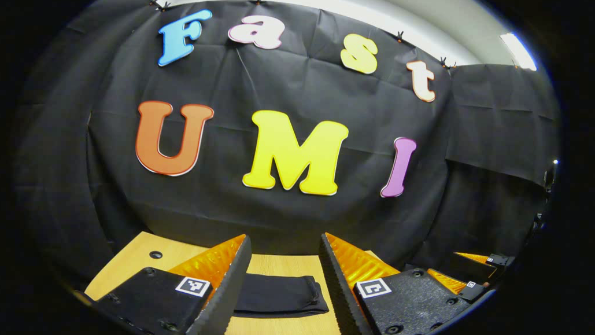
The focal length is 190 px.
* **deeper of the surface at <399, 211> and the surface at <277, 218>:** The surface at <399, 211>
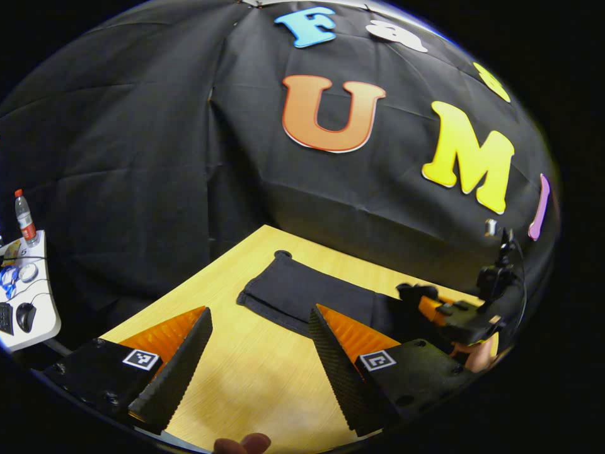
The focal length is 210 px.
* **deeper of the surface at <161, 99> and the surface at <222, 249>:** The surface at <222, 249>
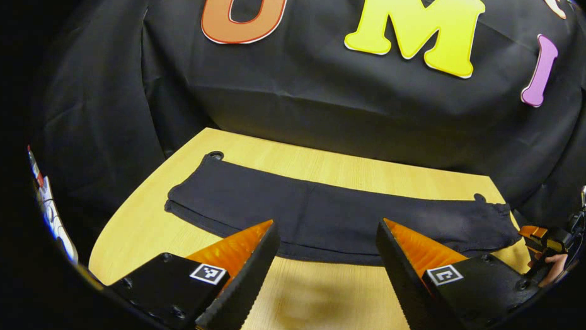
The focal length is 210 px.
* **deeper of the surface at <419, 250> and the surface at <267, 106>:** The surface at <267, 106>
